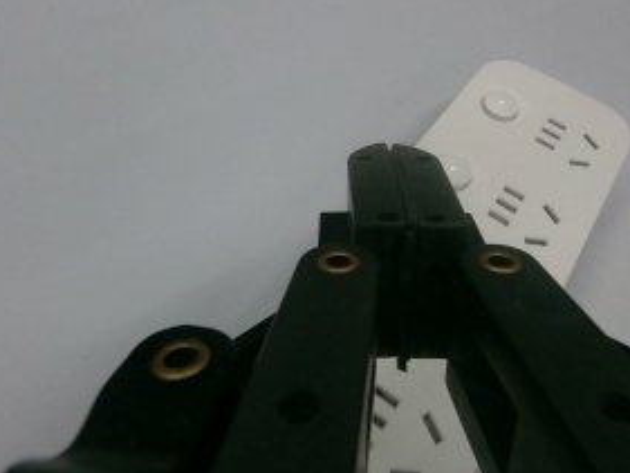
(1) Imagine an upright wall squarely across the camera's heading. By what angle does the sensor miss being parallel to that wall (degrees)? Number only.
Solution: 60
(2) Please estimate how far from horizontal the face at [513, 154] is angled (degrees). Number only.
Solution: 1
